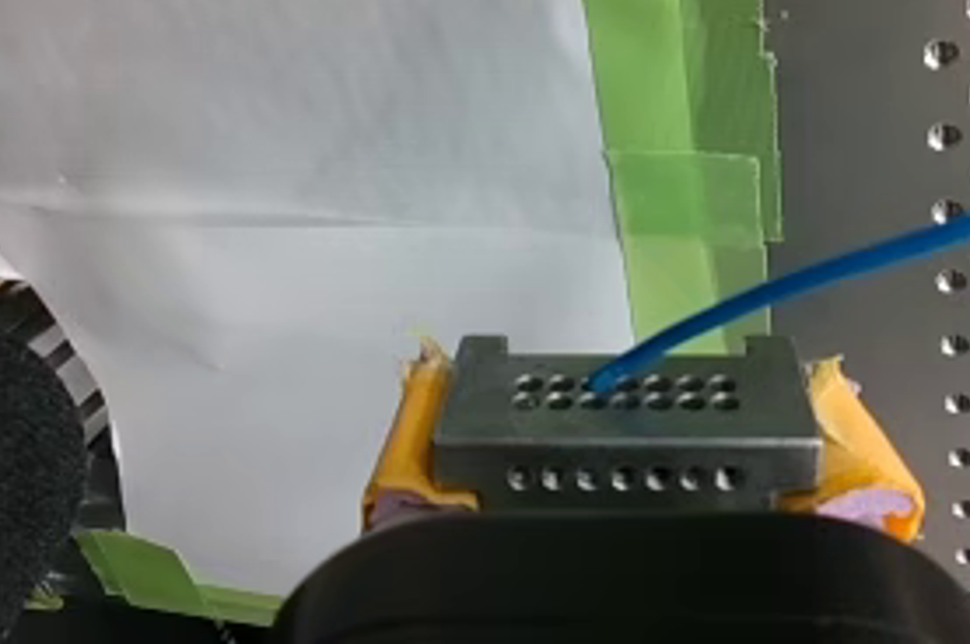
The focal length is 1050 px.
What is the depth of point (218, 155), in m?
0.331
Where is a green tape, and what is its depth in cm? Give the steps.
Location: (684, 68)
Opposite edges: (596, 70), (762, 46)
Apparent size = sqrt((762 - 596)^2 + (70 - 46)^2) = 168 px
Actual size ≈ 4.0 cm
Depth = focal length * actual size / apparent size = 1050 * 4.0 / 168 = 25.0 cm
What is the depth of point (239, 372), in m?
0.394
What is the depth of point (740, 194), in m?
0.261
